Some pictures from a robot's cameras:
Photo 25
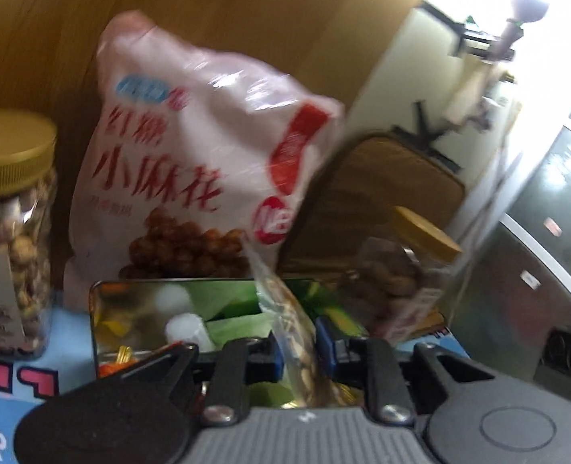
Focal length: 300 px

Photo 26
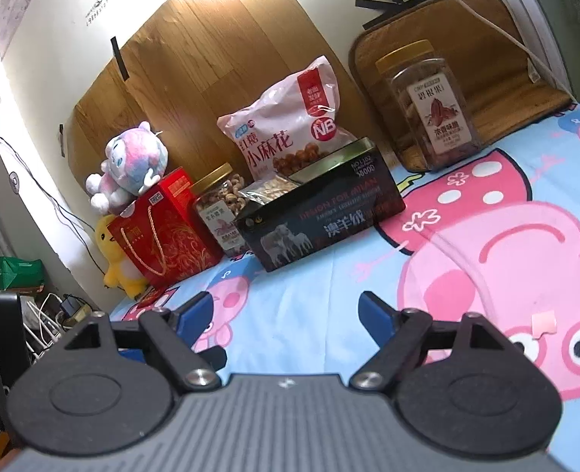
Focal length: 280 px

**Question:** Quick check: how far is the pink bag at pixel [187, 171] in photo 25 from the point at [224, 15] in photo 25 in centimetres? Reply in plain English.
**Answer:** The actual distance between the pink bag at pixel [187, 171] in photo 25 and the point at [224, 15] in photo 25 is close to 13.4 centimeters.

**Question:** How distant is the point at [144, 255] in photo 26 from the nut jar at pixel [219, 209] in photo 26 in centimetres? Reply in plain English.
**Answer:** Taking depth into account, the nut jar at pixel [219, 209] in photo 26 and the point at [144, 255] in photo 26 are 22.3 centimeters apart.

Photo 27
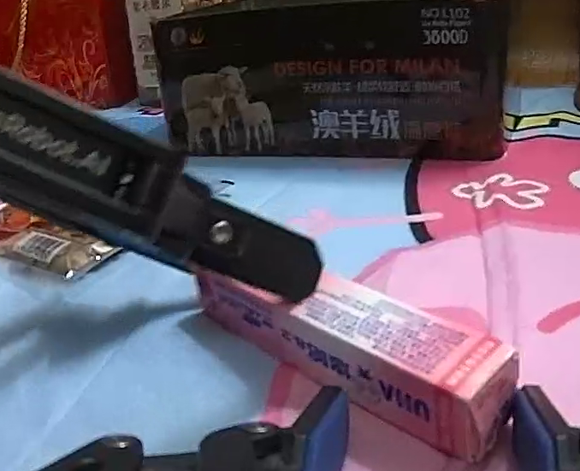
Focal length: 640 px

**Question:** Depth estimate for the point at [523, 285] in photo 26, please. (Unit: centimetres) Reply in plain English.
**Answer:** In camera coordinates, the point at [523, 285] in photo 26 has a depth of 14.1 centimeters.

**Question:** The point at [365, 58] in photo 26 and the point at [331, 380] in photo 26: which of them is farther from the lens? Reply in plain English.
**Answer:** Comparing the point at [331, 380] in photo 26 and the point at [365, 58] in photo 26, the more distant object is the point at [365, 58] in photo 26.

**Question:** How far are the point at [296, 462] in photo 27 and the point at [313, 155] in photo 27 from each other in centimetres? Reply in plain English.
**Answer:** distance from the point at [296, 462] in photo 27 to the point at [313, 155] in photo 27 is roughly 26.4 centimeters

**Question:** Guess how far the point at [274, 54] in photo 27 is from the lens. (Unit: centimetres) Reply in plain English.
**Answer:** The depth of the point at [274, 54] in photo 27 is 33.3 centimeters.

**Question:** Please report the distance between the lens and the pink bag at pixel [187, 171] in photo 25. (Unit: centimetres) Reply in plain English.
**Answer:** The range from the camera to the pink bag at pixel [187, 171] in photo 25 is 19.5 centimeters.

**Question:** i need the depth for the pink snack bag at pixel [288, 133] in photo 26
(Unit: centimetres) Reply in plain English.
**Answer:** The pink snack bag at pixel [288, 133] in photo 26 appears at a camera distance of 45.2 centimeters.

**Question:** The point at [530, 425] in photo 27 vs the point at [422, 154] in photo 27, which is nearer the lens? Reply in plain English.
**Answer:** Of the point at [530, 425] in photo 27 and the point at [422, 154] in photo 27, the lower depth value goes to the point at [530, 425] in photo 27.

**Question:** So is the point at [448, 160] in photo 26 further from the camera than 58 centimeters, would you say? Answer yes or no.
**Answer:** no

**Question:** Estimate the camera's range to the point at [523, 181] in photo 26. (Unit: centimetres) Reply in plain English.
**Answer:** The point at [523, 181] in photo 26 appears at a camera distance of 21.2 centimeters.

